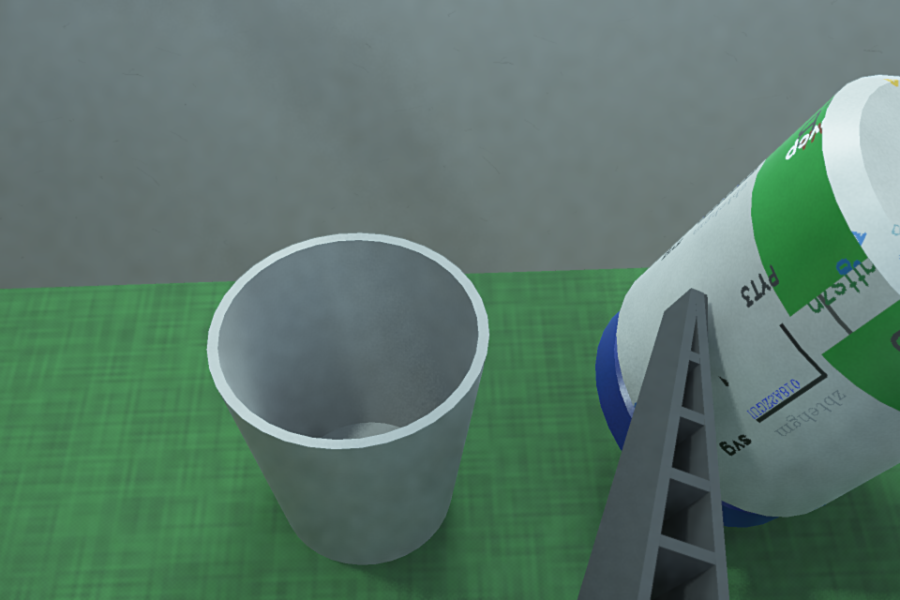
Q1. Which object has the greater depth, the jar located at (789, 314) or the cup located at (353, 376)?
A1. cup

Q2. Is the point at (622, 588) or is the point at (631, 370) the farther one from the camera?
A2. point at (631, 370)

Q3. Estimate how far from the lens the point at (221, 352) is. [m] Just the number.
A3. 0.351

